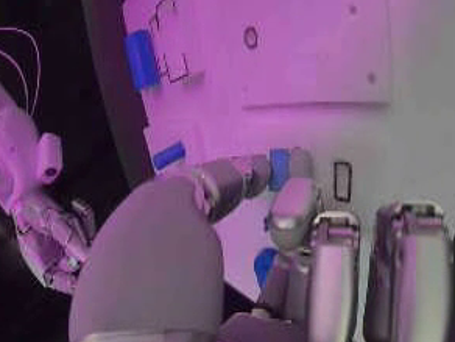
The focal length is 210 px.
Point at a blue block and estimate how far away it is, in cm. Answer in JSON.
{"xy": [139, 46], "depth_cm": 21.0}
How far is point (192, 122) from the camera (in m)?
0.225
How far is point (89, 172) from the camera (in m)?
0.505
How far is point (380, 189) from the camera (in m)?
0.115
